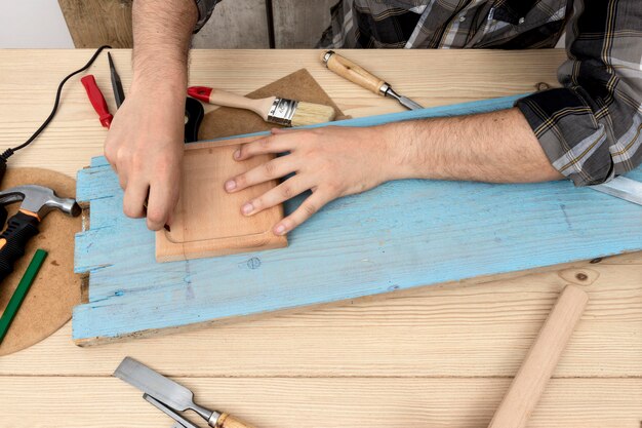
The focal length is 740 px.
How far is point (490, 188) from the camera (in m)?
0.924
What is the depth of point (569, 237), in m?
0.887
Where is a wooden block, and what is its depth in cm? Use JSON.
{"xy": [217, 207], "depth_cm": 86.4}
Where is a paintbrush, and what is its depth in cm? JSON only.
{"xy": [268, 107], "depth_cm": 98.2}
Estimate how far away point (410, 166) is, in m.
0.924
